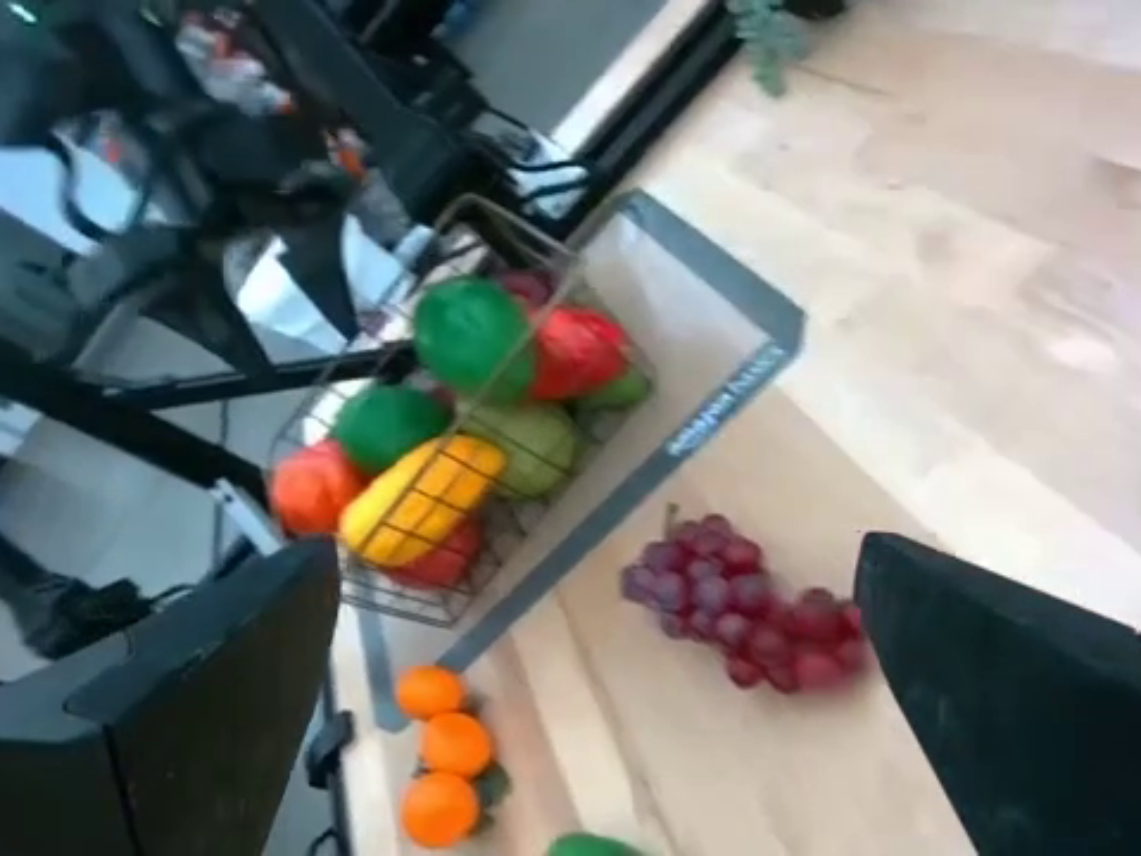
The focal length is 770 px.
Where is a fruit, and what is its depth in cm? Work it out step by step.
Location: (440, 800)
Opposite edges: (402, 809), (478, 809)
Size in pixels = 478 - 402 = 76 px
True size ≈ 4.3 cm
Distance = focal length × true size / size in pixels = 770 × 4.3 / 76 = 43.6 cm
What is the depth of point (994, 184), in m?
0.41
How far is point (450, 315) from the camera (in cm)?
45.7
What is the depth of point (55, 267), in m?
5.01
